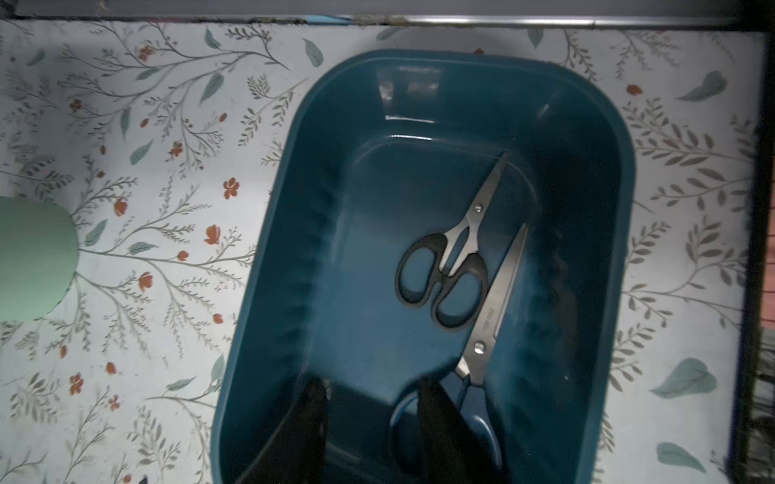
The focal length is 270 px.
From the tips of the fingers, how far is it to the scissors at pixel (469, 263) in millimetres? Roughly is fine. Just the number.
108
